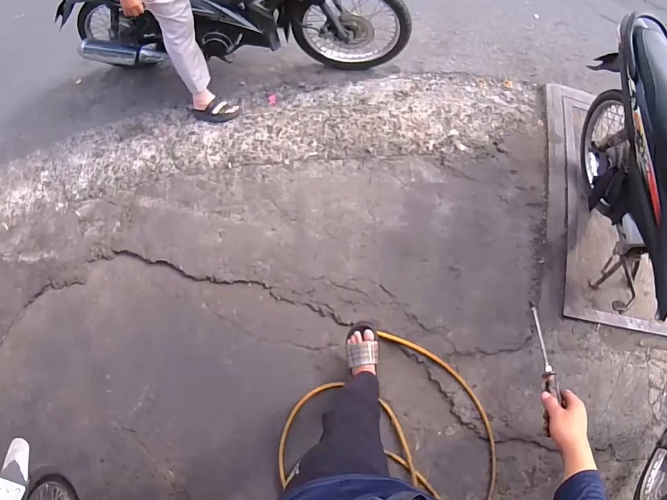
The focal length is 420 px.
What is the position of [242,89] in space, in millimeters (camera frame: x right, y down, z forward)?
(-454, -787, 1933)

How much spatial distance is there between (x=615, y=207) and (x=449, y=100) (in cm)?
94.9

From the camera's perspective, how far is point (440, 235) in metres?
1.610

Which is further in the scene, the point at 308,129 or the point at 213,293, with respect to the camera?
the point at 308,129

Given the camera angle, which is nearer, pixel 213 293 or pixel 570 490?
pixel 570 490

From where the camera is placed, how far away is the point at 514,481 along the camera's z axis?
1.212 metres

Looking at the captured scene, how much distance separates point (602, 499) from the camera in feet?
1.317

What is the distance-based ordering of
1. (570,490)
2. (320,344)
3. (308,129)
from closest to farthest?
(570,490) < (320,344) < (308,129)

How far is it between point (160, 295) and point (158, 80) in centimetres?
122.6

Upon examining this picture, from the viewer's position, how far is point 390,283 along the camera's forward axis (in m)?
1.528

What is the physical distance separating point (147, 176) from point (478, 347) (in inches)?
59.27

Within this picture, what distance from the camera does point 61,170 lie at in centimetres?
170.6

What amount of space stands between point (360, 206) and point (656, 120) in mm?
1138

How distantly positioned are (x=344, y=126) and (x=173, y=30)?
2.792 ft

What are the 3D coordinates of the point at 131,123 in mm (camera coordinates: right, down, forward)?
(-1010, -615, 1841)

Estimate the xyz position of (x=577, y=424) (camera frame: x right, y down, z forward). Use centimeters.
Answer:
(37.4, 27.5, 52.7)

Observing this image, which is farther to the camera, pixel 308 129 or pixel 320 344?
pixel 308 129

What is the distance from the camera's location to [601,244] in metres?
1.553

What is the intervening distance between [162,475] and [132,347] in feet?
1.635

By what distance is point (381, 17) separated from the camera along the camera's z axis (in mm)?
1693

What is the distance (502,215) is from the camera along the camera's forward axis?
1.636m

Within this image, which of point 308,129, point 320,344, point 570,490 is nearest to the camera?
point 570,490

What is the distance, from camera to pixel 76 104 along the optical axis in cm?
185.8
